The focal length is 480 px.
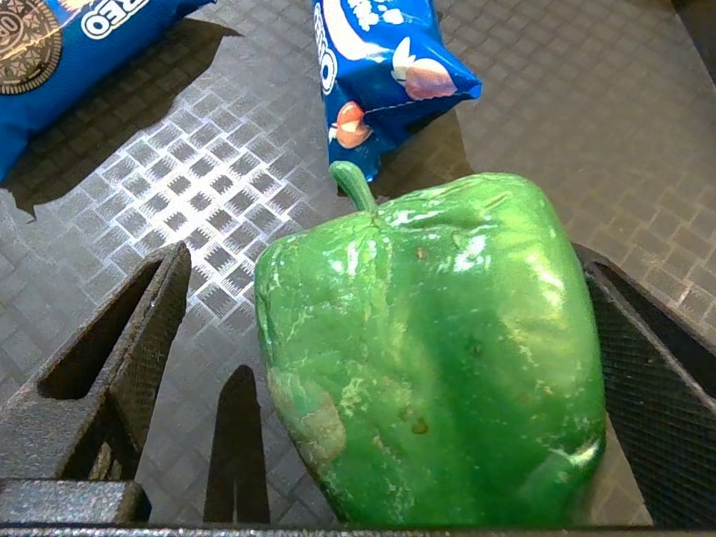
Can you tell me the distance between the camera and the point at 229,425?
14.3 centimetres

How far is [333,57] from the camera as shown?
162 mm

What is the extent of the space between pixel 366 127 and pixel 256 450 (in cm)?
11.0

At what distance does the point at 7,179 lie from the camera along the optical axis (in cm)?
17.5

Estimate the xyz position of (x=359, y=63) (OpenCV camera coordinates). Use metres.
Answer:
(0.000, -0.066, 0.156)

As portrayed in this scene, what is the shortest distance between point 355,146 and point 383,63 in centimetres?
2.9

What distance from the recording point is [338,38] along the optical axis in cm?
16.2

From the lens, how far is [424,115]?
0.164m

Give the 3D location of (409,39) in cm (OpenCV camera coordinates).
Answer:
(1.6, -7.3, 15.4)

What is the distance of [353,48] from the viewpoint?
158 millimetres

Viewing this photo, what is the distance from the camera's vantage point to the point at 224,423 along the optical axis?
0.143m

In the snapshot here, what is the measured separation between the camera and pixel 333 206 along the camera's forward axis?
0.175 meters
